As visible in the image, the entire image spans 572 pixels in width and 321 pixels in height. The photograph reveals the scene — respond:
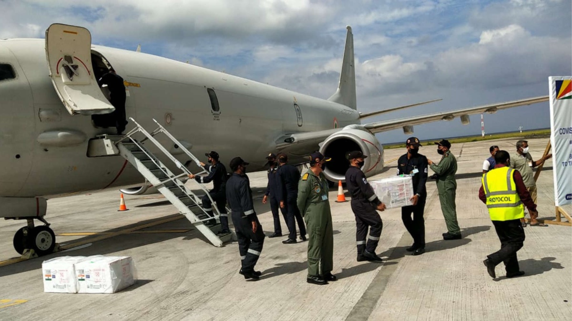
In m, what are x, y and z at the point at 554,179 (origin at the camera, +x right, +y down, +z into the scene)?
(4.28, 0.31, 7.18)

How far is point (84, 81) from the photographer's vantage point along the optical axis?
25.5 feet

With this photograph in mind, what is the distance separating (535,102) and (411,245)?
38.8 feet

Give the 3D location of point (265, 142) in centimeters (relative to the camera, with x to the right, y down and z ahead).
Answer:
(-61, -53, 1347)

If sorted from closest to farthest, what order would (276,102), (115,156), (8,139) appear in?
1. (8,139)
2. (115,156)
3. (276,102)

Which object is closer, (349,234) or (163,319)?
(163,319)

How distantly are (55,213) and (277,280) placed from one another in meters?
11.9

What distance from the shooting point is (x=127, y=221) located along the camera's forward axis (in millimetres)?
11734

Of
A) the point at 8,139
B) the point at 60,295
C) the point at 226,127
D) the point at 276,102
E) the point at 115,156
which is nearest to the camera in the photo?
the point at 60,295

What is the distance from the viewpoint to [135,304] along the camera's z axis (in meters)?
4.96

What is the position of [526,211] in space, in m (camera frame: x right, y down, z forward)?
(4.55, 0.96, 8.50)

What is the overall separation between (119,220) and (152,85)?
455 cm

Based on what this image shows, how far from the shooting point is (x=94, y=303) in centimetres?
511

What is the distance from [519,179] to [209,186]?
18683 millimetres

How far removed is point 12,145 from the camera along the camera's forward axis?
22.4 feet

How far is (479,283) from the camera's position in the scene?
16.0ft

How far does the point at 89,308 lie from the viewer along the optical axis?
16.2ft

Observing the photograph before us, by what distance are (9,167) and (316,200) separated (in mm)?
4815

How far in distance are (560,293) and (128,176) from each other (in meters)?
7.50

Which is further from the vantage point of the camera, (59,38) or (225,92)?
(225,92)

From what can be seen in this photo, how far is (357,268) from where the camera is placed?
5789 mm

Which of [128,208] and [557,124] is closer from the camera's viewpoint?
[557,124]

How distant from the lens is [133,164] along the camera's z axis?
8.00 metres
